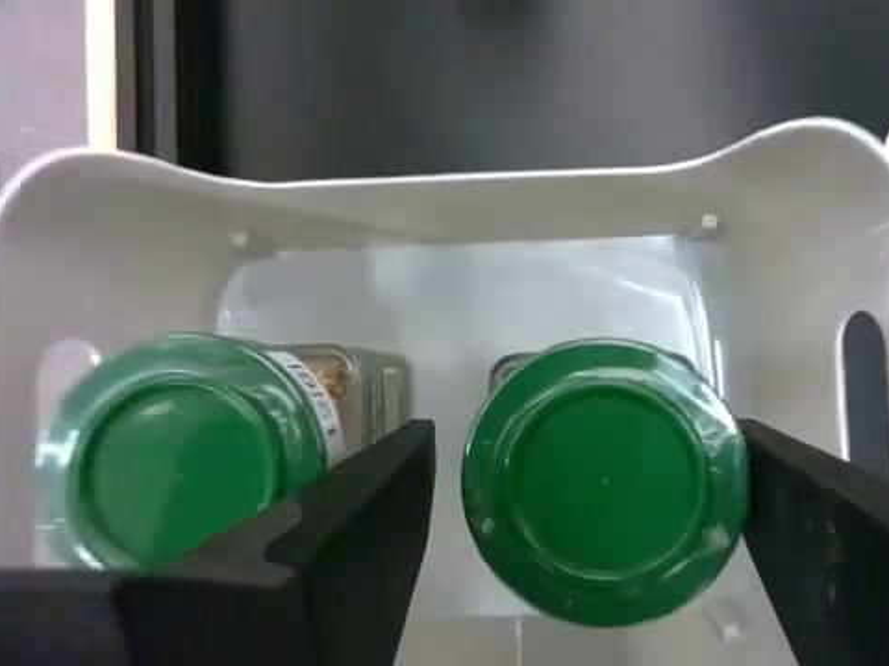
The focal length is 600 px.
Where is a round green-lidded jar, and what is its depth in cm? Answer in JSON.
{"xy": [604, 459], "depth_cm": 9.1}
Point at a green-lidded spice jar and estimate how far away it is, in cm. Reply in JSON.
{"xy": [210, 419], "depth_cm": 9.1}
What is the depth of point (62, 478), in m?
0.09
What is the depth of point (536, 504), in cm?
9.0
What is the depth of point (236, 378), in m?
0.09
